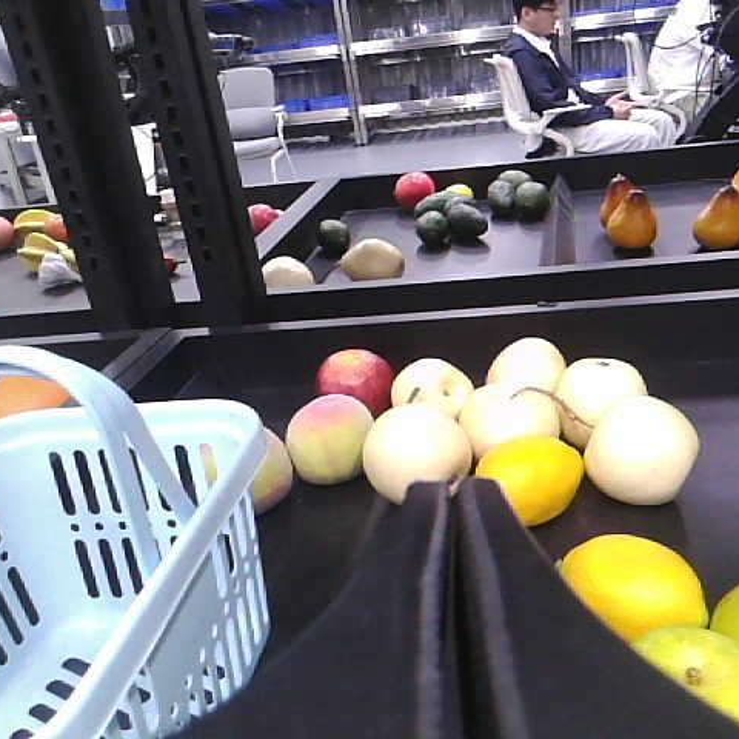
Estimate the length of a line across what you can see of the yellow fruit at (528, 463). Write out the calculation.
Physical span ≈ 6.4 cm
Opposite edges: (507, 441), (567, 505)
Apparent span = √((567 − 507)² + (505 − 441)²) = 88 px
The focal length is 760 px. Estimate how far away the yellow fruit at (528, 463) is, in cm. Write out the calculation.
Depth = focal length × physical span / apparent span = 760 × 6.4 / 88 = 55.3 cm
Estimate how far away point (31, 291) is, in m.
1.30
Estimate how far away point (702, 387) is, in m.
0.74
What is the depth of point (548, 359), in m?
0.69
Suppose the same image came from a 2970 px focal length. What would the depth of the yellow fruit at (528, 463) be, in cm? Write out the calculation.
Depth = focal length × physical span / apparent span = 2970 × 6.4 / 88 = 216.0 cm
